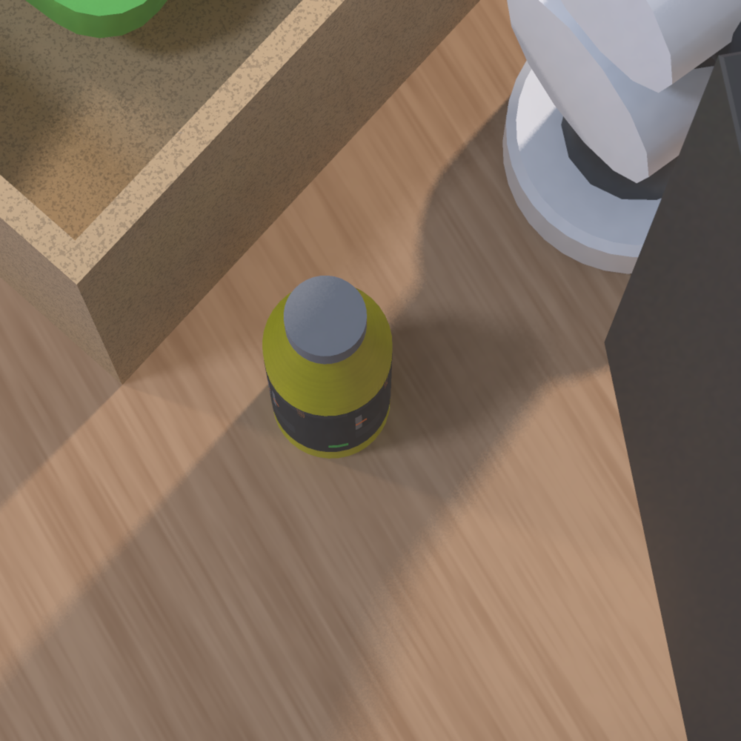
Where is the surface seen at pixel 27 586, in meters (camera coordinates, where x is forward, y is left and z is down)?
(1.049, 0.141, 0.089)

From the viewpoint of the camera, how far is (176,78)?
1.093 meters

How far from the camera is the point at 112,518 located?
1.055 meters

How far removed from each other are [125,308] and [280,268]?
0.114m

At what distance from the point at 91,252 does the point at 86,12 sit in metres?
0.146

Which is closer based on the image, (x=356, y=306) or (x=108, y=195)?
(x=356, y=306)

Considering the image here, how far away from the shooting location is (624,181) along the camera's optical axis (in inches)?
40.36

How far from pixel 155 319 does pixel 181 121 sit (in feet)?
0.336

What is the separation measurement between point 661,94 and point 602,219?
0.530 ft

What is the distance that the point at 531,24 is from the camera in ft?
3.029

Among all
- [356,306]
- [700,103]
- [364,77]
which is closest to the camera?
[700,103]

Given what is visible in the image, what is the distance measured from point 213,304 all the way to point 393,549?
12.9cm

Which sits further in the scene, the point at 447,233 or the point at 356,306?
the point at 447,233

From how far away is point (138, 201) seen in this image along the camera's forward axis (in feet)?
2.979

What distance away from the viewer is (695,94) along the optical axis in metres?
0.896

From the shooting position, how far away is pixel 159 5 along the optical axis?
3.403ft

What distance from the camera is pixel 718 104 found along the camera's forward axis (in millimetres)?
645

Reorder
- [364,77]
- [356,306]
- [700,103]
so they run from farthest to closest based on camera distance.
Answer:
[364,77]
[356,306]
[700,103]

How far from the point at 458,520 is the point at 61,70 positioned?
0.258m

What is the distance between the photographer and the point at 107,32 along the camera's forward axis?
3.392ft

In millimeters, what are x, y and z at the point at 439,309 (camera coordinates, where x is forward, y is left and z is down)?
(1074, -29, -26)

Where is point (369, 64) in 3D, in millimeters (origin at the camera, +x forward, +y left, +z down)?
(1023, 0, -123)
